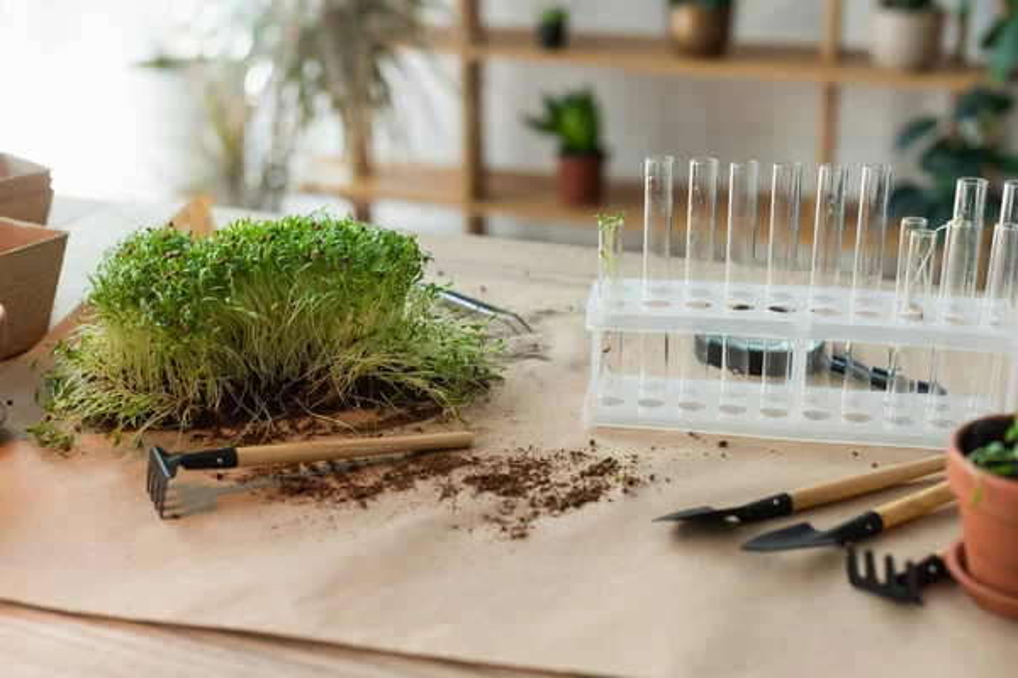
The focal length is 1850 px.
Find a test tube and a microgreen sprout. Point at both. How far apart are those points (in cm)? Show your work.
Test tube: at (781, 282), depth ≈ 110.9 cm
Microgreen sprout: at (263, 327), depth ≈ 110.6 cm
Difference in the image plane ≈ 31.1 cm
Depth difference = 110.9 - 110.6 = 0.3 cm
Total distance = √(difference in the image plane² + depth difference²) = √(31.1² + 0.3²) = 31.1 cm
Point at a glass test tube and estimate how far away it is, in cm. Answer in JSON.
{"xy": [740, 278], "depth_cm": 111.6}
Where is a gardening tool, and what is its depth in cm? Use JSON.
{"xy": [289, 456], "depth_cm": 104.2}
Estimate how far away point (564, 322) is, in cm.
126.6
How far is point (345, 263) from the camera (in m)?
1.111
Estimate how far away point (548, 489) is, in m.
1.034
